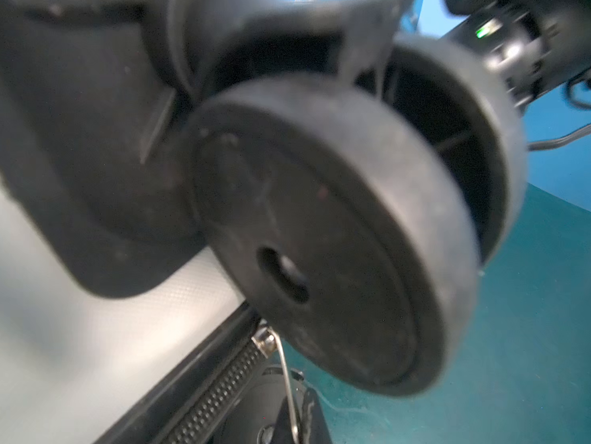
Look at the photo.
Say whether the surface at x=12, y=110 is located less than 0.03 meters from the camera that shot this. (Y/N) N
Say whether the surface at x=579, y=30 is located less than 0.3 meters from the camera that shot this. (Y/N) Y
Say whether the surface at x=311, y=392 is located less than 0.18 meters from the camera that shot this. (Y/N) Y
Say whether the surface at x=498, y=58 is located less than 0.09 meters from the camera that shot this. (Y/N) N
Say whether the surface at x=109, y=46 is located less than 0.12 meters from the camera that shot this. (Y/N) Y
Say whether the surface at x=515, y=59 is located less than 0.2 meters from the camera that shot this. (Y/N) Y
